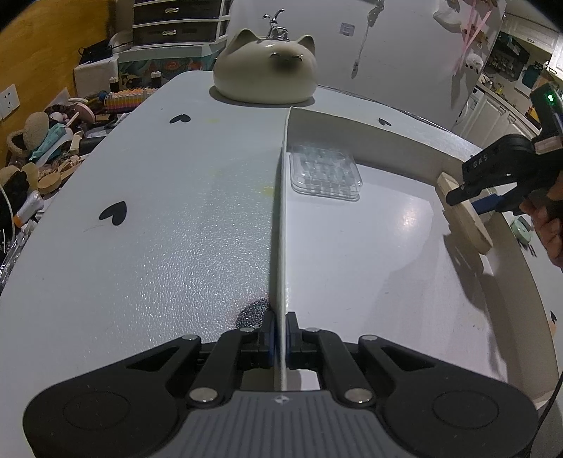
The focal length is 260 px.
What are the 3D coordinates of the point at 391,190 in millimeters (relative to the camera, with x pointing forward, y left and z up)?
(270, -124, 75)

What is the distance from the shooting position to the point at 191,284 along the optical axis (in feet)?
0.558

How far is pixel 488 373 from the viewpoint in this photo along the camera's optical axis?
0.161 meters

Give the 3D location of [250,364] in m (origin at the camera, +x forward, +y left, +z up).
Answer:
(0.097, 0.012, -0.042)

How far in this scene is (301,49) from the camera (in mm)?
302

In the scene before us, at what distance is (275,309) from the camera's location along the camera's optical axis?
0.555 ft

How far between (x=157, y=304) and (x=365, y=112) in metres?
0.456

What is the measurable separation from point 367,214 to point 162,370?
0.728 ft

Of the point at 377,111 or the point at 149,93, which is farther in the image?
the point at 149,93

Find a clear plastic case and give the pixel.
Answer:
[324,173]

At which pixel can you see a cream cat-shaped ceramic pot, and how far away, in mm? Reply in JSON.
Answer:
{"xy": [264, 70], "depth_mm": 302}

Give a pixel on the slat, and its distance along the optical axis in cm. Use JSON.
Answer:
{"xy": [465, 215], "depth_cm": 23.5}

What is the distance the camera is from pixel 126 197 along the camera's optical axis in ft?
0.670

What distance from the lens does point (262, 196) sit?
22.9cm

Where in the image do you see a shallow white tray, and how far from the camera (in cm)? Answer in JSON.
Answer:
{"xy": [387, 247], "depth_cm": 21.9}

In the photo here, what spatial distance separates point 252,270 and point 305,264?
0.040 m

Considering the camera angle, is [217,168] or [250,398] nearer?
[250,398]

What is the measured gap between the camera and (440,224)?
257 millimetres

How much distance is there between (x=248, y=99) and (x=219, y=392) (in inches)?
15.30

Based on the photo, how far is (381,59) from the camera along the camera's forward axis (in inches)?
30.88

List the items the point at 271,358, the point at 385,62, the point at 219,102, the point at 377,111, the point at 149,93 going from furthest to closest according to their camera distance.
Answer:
1. the point at 385,62
2. the point at 149,93
3. the point at 377,111
4. the point at 219,102
5. the point at 271,358
